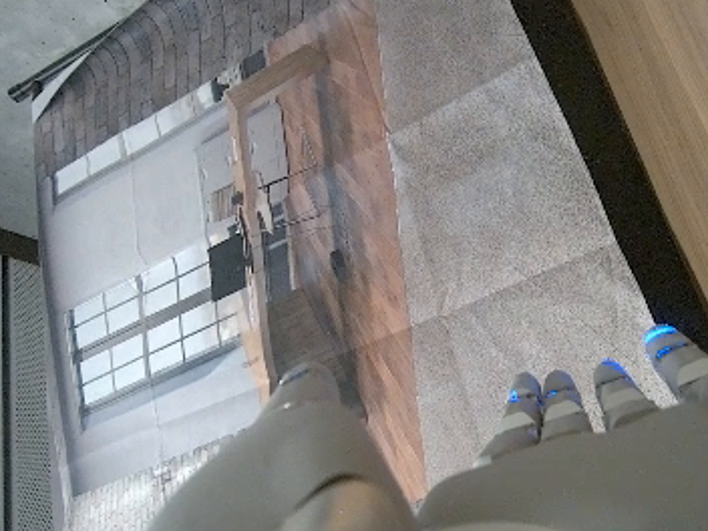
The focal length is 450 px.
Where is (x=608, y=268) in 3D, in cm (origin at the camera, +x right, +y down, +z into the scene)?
(25.4, 0.1, 40.8)

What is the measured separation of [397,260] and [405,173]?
0.101 m

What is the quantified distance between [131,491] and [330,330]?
0.329 m

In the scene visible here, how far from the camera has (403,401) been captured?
0.471m

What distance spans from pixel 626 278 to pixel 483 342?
0.154m

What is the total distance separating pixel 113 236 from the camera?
0.770 m

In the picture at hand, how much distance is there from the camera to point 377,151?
584 mm

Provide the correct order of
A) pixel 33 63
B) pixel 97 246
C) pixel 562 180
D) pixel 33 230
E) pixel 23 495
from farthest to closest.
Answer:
pixel 33 230 > pixel 23 495 > pixel 33 63 > pixel 97 246 > pixel 562 180

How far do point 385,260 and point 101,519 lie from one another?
484 millimetres

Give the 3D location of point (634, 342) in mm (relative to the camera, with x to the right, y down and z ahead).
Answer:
(266, 66, 376)

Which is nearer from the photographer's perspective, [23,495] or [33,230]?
[23,495]

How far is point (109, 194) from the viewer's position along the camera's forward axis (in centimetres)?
80.3

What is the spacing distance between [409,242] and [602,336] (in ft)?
0.770

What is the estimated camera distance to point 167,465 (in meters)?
0.596

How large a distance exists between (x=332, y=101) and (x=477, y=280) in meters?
0.315

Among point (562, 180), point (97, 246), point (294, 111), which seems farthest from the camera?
point (97, 246)

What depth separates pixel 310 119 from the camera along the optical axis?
653 mm

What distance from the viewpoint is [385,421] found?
47.5 cm

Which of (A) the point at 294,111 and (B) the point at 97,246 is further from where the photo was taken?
(B) the point at 97,246

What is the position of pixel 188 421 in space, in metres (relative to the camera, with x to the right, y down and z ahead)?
(-0.204, 0.185, 0.602)

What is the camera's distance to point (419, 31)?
60.8cm

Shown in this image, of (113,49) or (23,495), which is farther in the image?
(23,495)

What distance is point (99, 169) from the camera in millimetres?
831
